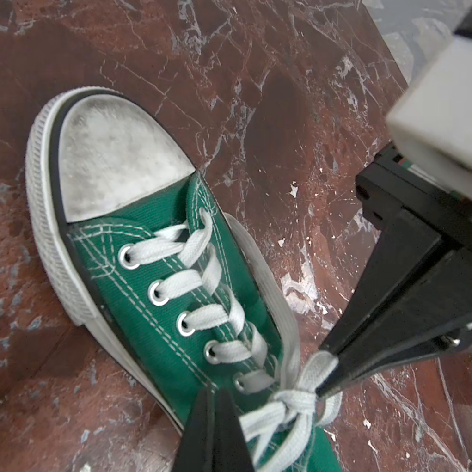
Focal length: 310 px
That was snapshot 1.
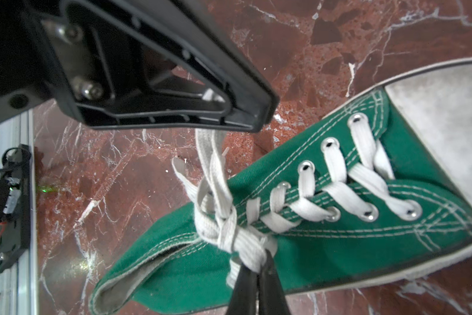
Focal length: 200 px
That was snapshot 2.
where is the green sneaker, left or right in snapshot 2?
right
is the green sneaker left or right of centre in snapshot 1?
left
